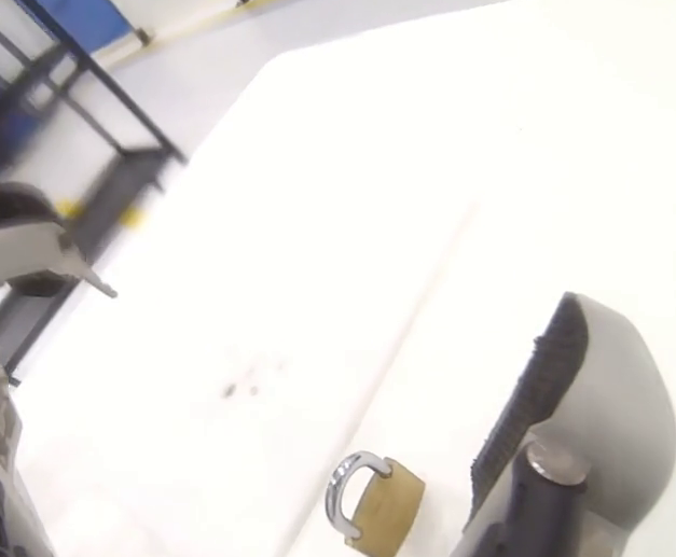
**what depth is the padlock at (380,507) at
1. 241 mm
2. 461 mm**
1

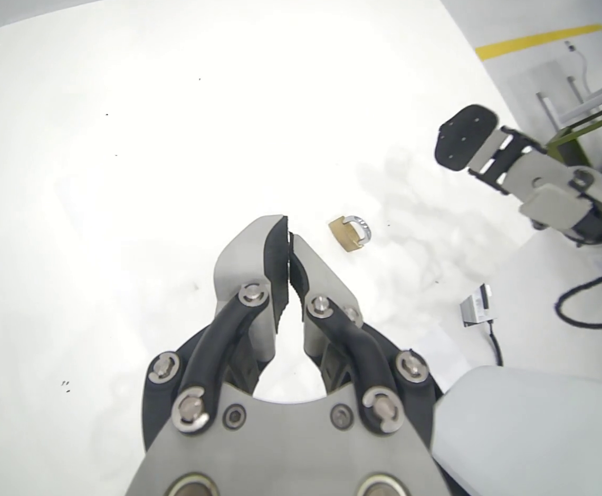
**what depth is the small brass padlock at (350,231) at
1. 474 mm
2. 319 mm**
2

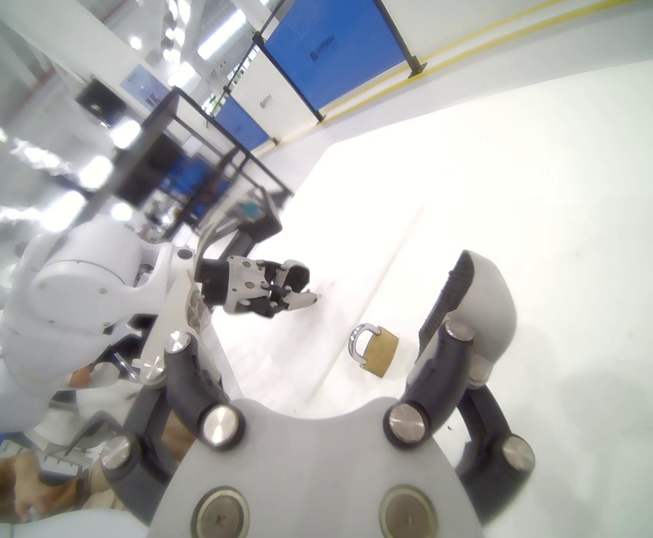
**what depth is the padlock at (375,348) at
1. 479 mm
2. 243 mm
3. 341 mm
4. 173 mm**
2

